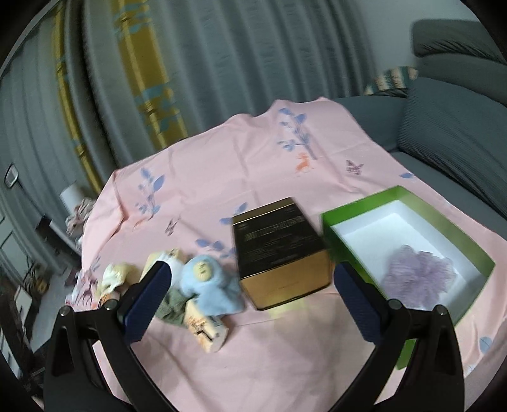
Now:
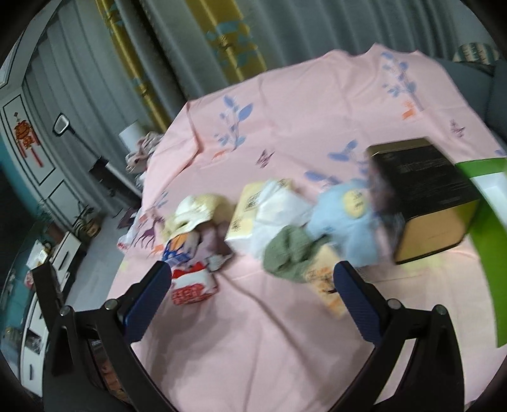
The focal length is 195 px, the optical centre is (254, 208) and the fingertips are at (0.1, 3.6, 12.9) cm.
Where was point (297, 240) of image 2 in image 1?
[173, 298]
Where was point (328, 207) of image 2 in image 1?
[186, 274]
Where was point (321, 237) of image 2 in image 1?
[193, 295]
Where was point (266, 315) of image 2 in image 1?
[164, 351]
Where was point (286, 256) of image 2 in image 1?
[169, 309]
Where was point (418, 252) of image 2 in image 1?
[275, 300]
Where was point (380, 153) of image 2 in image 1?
[238, 223]
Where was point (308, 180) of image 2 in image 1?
[198, 246]
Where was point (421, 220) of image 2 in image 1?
[253, 279]
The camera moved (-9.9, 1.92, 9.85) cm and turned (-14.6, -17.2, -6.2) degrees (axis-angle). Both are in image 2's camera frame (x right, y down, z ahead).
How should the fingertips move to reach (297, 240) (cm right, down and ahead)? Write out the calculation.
In image 1: (173, 298)
Lens distortion: too large to triangulate
Depth by eye ≈ 21.8 cm
Right of the camera ≈ 4.9 cm
Down from the camera ≈ 3.7 cm
Offset = (right, down, depth) − fingertips = (4.9, 3.7, 21.8) − (0.1, 3.6, 12.9) = (4.8, 0.1, 8.9) cm
Between the fingers? no
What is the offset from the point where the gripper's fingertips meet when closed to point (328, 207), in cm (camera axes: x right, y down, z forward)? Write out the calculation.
In image 1: (186, 274)
Lens distortion: too large to triangulate
Depth by eye ≈ 19.7 cm
Right of the camera ≈ 7.8 cm
Down from the camera ≈ -0.1 cm
Offset = (right, down, depth) − fingertips = (7.8, -0.1, 19.7) − (0.1, 3.6, 12.9) = (7.7, -3.7, 6.8) cm
Between the fingers? no
